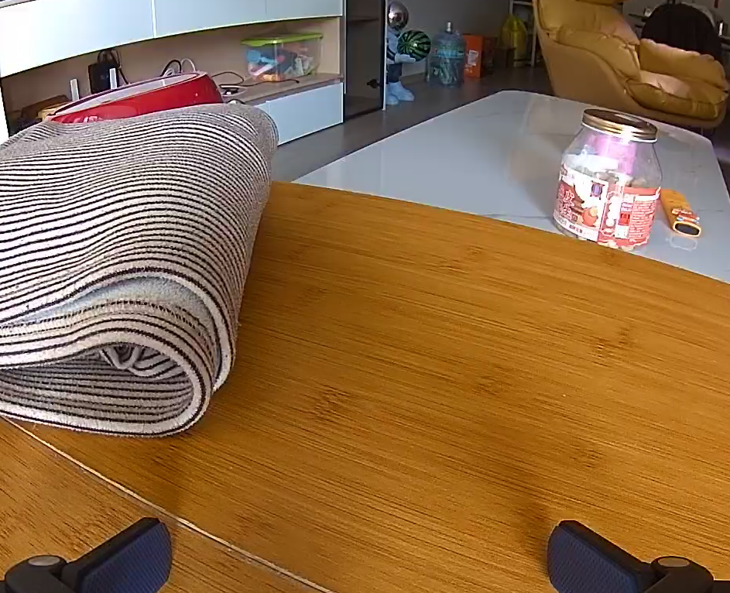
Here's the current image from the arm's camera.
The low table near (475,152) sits 0.921m from the camera.
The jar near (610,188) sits 0.580m from the camera.
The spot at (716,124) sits 1.967m from the camera.
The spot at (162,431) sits 0.178m from the camera.
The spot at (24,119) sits 1.523m from the camera.
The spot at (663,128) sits 1.321m from the camera.
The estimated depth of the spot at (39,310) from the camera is 0.176m.
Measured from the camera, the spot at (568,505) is 0.161m away.
